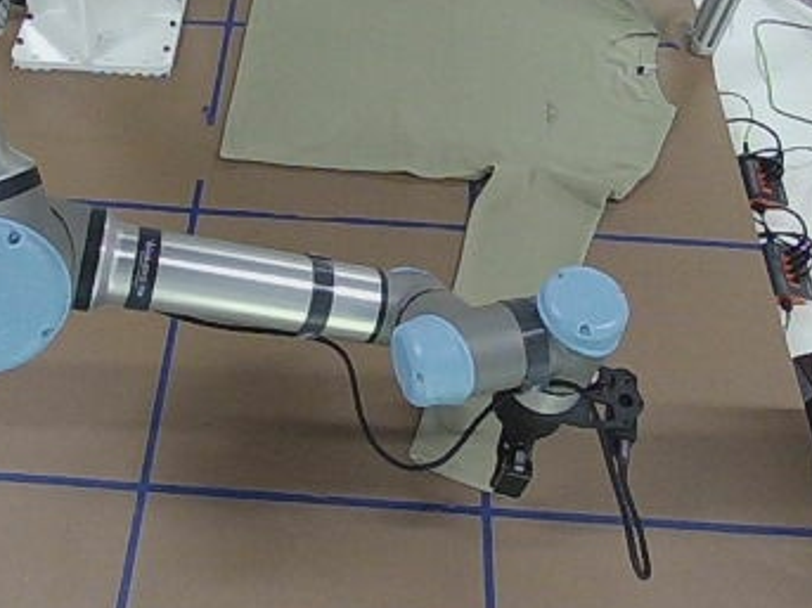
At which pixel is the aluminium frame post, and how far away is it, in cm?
(704, 24), 138.4 cm
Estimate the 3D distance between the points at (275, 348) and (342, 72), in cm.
51.4
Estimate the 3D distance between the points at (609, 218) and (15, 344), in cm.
90.4
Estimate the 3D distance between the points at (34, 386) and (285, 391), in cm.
31.4
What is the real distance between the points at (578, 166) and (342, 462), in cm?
57.4
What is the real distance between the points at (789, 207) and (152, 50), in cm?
104.2
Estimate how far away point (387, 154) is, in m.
1.323
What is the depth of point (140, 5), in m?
1.446
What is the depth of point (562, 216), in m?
1.247
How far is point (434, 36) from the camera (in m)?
1.460
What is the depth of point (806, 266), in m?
1.272
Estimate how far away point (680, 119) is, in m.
1.354
